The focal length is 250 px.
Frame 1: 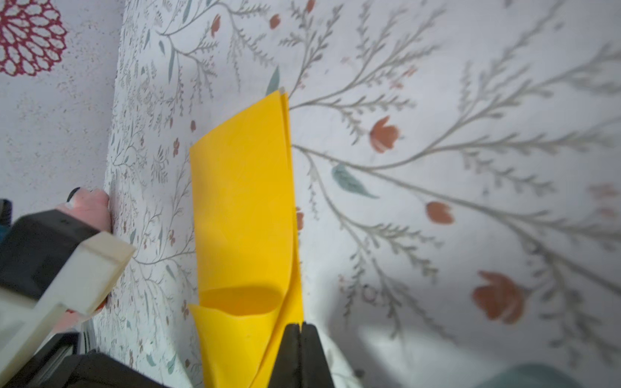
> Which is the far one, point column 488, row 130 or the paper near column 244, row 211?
the paper near column 244, row 211
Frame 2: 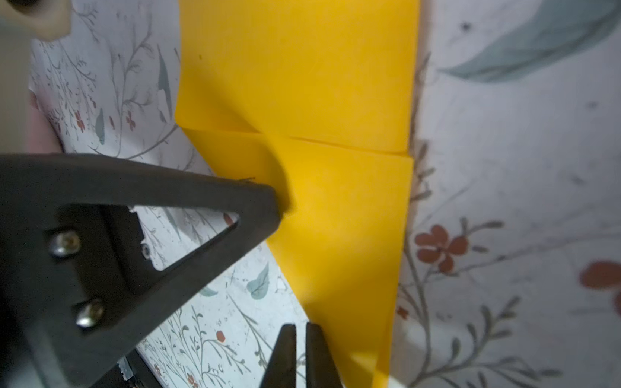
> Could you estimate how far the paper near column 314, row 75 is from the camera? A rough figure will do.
3 inches
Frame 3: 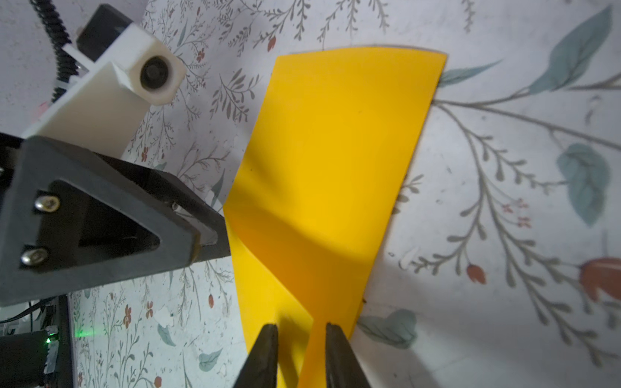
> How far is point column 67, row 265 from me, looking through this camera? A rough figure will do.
4 inches
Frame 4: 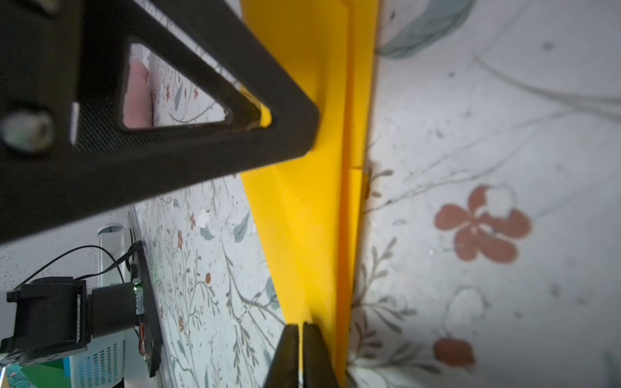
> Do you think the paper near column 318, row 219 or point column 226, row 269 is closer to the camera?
the paper near column 318, row 219
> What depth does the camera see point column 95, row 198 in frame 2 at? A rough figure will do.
3 inches
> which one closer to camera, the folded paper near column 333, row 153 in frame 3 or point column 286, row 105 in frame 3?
the folded paper near column 333, row 153 in frame 3
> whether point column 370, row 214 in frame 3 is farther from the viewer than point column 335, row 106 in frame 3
no
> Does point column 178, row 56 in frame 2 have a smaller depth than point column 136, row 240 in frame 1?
yes
